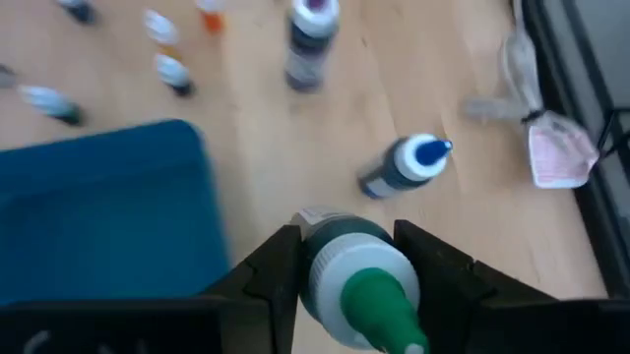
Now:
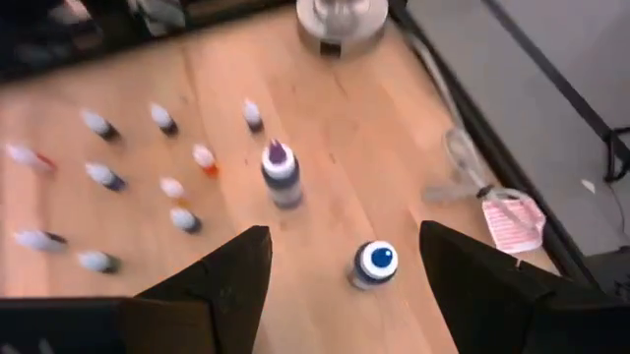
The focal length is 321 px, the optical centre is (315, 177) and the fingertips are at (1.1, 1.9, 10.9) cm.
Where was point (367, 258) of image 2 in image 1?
[409, 152]
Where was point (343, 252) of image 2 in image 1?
[358, 153]
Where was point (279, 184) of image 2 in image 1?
[309, 44]
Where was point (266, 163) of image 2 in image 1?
[301, 9]
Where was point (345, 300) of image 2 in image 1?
[352, 204]
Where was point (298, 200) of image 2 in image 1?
[319, 81]
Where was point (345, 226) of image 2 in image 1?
[365, 126]
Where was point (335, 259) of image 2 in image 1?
[347, 159]
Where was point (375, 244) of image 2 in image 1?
[423, 137]
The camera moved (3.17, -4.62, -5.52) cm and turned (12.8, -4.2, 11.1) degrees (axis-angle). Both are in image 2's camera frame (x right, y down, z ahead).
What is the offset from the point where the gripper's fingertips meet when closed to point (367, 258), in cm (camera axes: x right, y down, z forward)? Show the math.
Match in image 1: (409, 152)
Lens distortion: small
Corrected for the turn = (409, 152) rotated by (-12.8, 4.2, -11.1) degrees = (435, 203)
Shift in x = 435 − 367 = 68 px
Pixels from centre = 435 − 315 = 120 px
Depth = (focal length × move right − pixels from centre × move ahead) ÷ shift = (321 × 3.17 − 120 × (-5.52)) ÷ 68 = (1017.57 − (-662.4)) ÷ 68 = 1679.97 ÷ 68 = 24.7 cm
Right of the camera = (x − centre x) × depth ÷ focal length = (367 − 315) × 24.7 ÷ 321 = 4.0 cm
Down from the camera = (y − centre y) × depth ÷ focal length = (258 − 177) × 24.7 ÷ 321 = 6.2 cm
From the fingertips = (right, down, depth) − fingertips = (4.0, 6.2, 24.7) − (1.1, 1.9, 10.9) = (2.9, 4.3, 13.8) cm
Between the fingers? no
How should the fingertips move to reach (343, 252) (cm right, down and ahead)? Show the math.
Match in image 1: (358, 153)
Lens distortion: small
Corrected for the turn = (358, 153) rotated by (-12.8, 4.2, -11.1) degrees = (384, 214)
Shift in x = 384 − 343 = 41 px
Pixels from centre = 384 − 315 = 69 px
Depth = (focal length × move right − pixels from centre × move ahead) ÷ shift = (321 × 3.17 − 69 × (-5.52)) ÷ 41 = (1017.57 − (-380.88)) ÷ 41 = 1398.45 ÷ 41 = 34.1 cm
Right of the camera = (x − centre x) × depth ÷ focal length = (343 − 315) × 34.1 ÷ 321 = 3.0 cm
Down from the camera = (y − centre y) × depth ÷ focal length = (252 − 177) × 34.1 ÷ 321 = 8.0 cm
From the fingertips = (right, down, depth) − fingertips = (3.0, 8.0, 34.1) − (1.1, 1.9, 10.9) = (1.9, 6.1, 23.2) cm
Between the fingers? no
